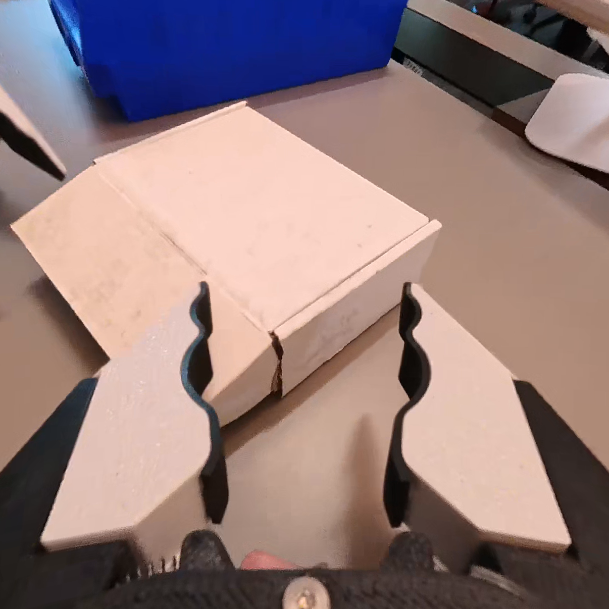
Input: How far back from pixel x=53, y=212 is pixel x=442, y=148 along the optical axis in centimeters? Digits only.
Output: 13.0
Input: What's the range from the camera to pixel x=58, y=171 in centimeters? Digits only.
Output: 22.6
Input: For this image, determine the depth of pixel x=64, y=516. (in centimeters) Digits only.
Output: 6.2
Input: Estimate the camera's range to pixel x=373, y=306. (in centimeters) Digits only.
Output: 20.2
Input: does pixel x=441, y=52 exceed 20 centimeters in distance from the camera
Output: yes
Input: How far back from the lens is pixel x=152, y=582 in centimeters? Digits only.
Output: 5.0
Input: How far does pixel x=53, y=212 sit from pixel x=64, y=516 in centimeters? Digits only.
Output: 19.0
